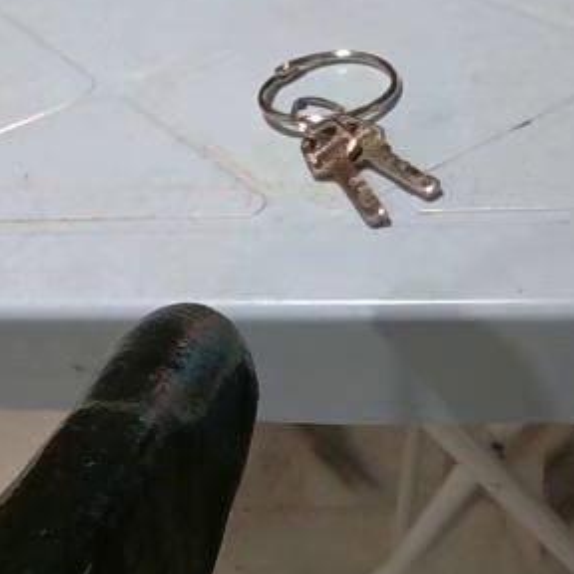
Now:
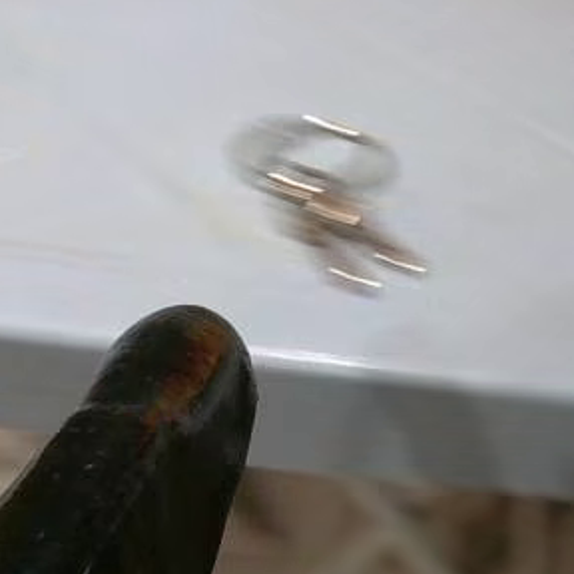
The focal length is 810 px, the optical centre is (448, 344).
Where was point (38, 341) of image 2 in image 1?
[56, 317]
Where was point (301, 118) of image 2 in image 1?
[308, 49]
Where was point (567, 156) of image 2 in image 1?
out of view
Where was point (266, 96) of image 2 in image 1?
[269, 32]
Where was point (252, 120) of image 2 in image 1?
[256, 59]
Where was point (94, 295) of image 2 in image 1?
[108, 263]
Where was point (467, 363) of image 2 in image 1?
[501, 288]
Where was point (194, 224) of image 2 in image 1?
[204, 176]
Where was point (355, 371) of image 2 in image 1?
[382, 310]
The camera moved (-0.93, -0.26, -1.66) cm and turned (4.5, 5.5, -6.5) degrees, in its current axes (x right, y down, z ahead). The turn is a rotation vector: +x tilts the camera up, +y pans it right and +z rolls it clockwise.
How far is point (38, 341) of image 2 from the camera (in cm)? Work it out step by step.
Same point in image 1: (56, 317)
Lens distortion: small
Without the rotation = (56, 317) rotated by (-4.5, -5.5, 6.5) degrees = (-42, 330)
Shift in x = -42 - 38 = -80 px
Pixels from centre = -42 - 448 = -490 px
Depth = (focal length · move right - pixels from centre · move ahead) / shift = (810 · (-0.93) - (-490) · (-1.66)) / (-80) = (-753.3 - 813.4) / (-80) = -1566.7 / (-80) = 19.6 cm
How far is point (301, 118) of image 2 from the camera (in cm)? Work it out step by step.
Same point in image 1: (308, 49)
Lens distortion: small
Without the rotation = (308, 49) rotated by (-4.5, -5.5, 6.5) degrees = (262, 96)
Shift in x = 262 - 301 = -39 px
Pixels from centre = 262 - 448 = -186 px
Depth = (focal length · move right - pixels from centre · move ahead) / shift = (810 · (-0.93) - (-186) · (-1.66)) / (-39) = (-753.3 - 308.76) / (-39) = -1062.06 / (-39) = 27.2 cm
